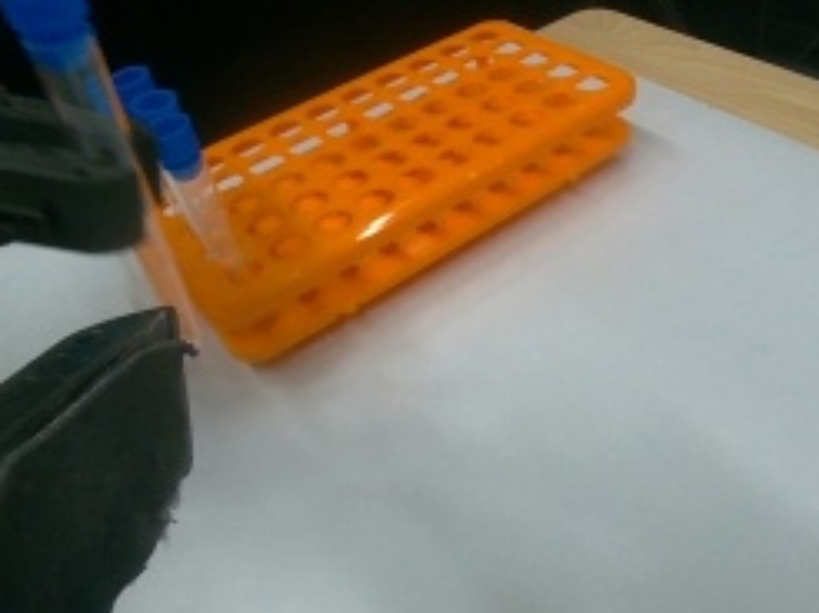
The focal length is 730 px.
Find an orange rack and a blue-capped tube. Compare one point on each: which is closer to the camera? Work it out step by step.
Orange rack: pixel (371, 178), depth ≈ 33.7 cm
Blue-capped tube: pixel (188, 178), depth ≈ 25.6 cm
Depths: 25.6 < 33.7
Closer: blue-capped tube
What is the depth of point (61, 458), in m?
0.064
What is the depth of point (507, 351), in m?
0.312
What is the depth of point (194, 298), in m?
0.294
